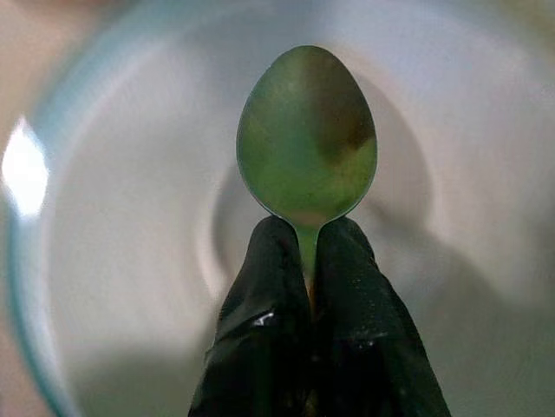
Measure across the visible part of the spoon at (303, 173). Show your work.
True size ≈ 4.1 cm
Opposite edges: (257, 200), (375, 134)
Size in pixels = sqrt((375 - 257)^2 + (200 - 134)^2) = 135 px
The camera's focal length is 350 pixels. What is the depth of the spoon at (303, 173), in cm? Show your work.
Depth = focal length * true size / size in pixels = 350 * 4.1 / 135 = 10.6 cm
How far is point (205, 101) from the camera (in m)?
0.136
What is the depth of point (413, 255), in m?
0.114
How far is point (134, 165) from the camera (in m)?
0.138
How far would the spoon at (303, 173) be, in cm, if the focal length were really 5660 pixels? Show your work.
Depth = focal length * true size / size in pixels = 5660 * 4.1 / 135 = 171.9 cm
